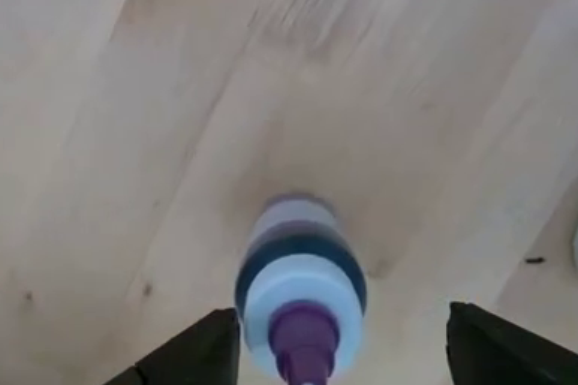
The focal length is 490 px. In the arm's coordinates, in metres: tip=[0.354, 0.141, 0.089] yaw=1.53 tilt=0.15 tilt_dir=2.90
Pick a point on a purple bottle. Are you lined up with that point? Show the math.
Purple bottle: at (303, 288)
Spot straight below the gripper: (339, 316)
Gap right in the image ≈ -0.009 m
Gap up in the image ≈ 0.011 m
Image right, in the arm's axes = (cos(yaw), sin(yaw)) = (cos(1.53), sin(1.53)) = (0.041, 0.999)
Image up, in the arm's axes = (-sin(yaw), cos(yaw)) = (-0.999, 0.041)
Move = gap right * image right + gap up * image up = -0.009 * (0.041, 0.999) + 0.011 * (-0.999, 0.041) = (-0.011, -0.009) m
New position = tip + move = (0.354, 0.141) + (-0.011, -0.009) = (0.343, 0.132) m
Distance to move = sqrt((-0.011)^2 + (-0.009)^2) = 0.014 m
Lined up (within 0.02 m)? 0.014 < 0.02, so yes
